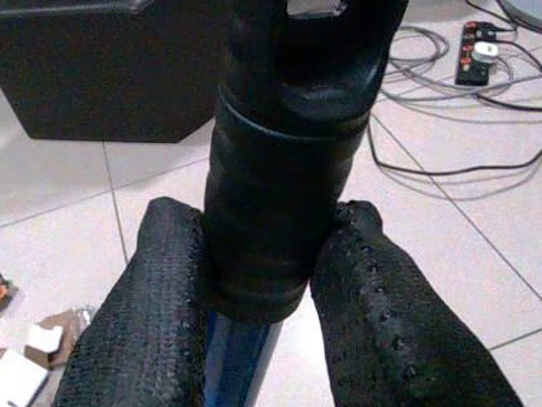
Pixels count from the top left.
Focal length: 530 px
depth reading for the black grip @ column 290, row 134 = 7.2 cm.
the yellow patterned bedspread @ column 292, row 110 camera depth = Not in view.
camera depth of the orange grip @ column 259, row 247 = Orange grip not visible.
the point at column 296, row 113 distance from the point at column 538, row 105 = 106.6 cm.
